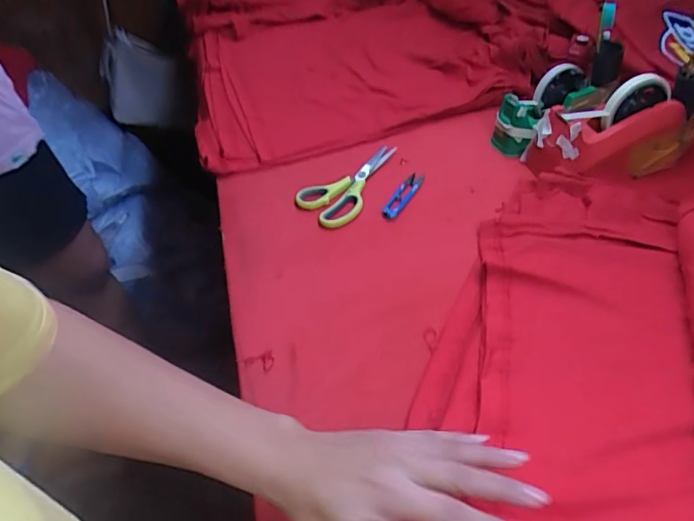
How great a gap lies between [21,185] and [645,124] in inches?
36.79

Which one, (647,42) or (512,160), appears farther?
(647,42)

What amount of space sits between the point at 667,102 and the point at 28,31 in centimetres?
139.1

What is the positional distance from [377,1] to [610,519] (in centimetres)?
117.1

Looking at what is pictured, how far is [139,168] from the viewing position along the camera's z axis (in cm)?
141.5

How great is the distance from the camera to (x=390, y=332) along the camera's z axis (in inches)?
19.98

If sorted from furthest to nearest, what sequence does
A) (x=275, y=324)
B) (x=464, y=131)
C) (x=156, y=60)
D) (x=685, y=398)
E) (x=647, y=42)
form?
(x=156, y=60), (x=647, y=42), (x=464, y=131), (x=275, y=324), (x=685, y=398)

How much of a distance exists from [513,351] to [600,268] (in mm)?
144

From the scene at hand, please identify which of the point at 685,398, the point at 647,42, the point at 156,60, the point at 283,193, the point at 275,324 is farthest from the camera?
the point at 156,60

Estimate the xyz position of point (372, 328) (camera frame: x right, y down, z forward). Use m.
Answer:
(0.027, 0.068, 0.513)

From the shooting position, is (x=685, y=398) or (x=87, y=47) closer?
(x=685, y=398)

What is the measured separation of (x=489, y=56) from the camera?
2.843ft

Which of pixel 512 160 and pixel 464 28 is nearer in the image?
pixel 512 160

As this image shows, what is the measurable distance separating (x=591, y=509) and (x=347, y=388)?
0.218 meters

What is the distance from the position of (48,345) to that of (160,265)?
3.586 ft

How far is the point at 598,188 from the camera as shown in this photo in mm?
595

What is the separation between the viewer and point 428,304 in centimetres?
51.6

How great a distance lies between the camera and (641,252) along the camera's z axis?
1.715 ft

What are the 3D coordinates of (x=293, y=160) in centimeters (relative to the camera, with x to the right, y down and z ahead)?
(-7.2, -13.7, 71.5)

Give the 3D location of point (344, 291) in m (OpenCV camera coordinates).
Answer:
(-0.002, 0.032, 0.544)

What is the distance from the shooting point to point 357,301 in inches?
21.01

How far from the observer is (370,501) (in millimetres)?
301

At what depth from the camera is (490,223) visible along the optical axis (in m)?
0.582
